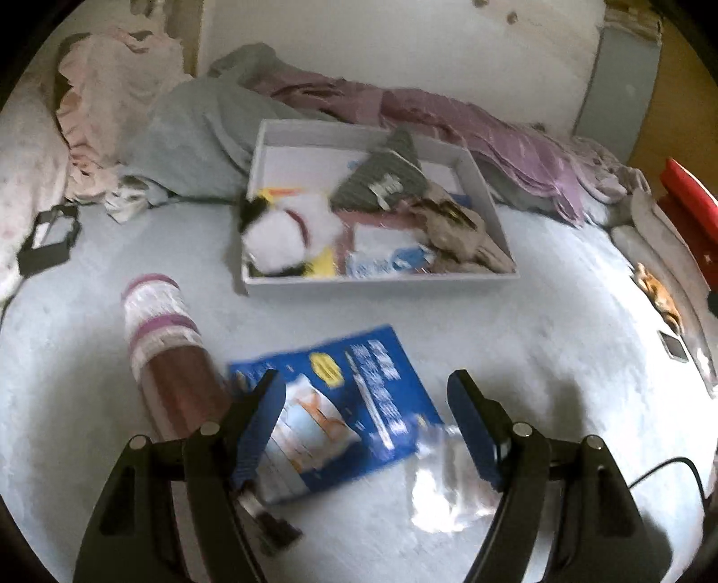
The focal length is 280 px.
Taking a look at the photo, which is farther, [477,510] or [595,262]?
[595,262]

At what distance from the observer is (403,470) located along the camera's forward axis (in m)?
0.15

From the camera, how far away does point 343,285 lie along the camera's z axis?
0.715 feet

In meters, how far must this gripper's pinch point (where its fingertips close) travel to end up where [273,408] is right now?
0.05

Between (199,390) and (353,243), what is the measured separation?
172 millimetres

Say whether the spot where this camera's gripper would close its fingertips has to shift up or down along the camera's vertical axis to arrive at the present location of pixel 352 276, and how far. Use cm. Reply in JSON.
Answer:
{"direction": "up", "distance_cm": 5.5}

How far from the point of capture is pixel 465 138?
32.6cm

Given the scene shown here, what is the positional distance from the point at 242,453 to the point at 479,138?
0.44m

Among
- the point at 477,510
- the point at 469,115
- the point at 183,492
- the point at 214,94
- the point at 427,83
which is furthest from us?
the point at 427,83

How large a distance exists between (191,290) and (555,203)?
2.134ft

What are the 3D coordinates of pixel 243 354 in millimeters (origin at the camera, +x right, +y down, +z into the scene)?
(-87, 39, 182)

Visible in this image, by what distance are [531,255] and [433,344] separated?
0.26 meters

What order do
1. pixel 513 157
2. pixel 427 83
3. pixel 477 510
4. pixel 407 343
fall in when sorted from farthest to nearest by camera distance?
pixel 427 83 > pixel 513 157 > pixel 407 343 > pixel 477 510

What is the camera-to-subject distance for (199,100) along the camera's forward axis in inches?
9.08

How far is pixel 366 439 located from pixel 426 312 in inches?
4.91

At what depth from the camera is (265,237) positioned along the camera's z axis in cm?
18.3

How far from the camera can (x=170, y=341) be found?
0.13m

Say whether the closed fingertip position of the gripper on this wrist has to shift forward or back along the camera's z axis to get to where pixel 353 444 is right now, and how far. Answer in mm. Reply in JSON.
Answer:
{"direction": "forward", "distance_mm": 23}

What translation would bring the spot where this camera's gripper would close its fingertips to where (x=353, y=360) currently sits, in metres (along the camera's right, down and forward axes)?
(-0.008, 0.008, 0.062)

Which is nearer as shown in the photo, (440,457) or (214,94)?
(440,457)

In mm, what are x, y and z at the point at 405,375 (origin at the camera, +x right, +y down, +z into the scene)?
(29, 54, 192)

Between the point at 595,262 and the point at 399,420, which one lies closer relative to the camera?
the point at 399,420

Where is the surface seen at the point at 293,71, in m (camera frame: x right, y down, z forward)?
(-0.198, -0.635, 0.544)

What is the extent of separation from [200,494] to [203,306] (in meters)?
0.19

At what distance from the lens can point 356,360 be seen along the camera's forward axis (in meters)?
0.19

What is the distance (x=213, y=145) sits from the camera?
0.25 meters

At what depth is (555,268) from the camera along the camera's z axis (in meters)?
0.35
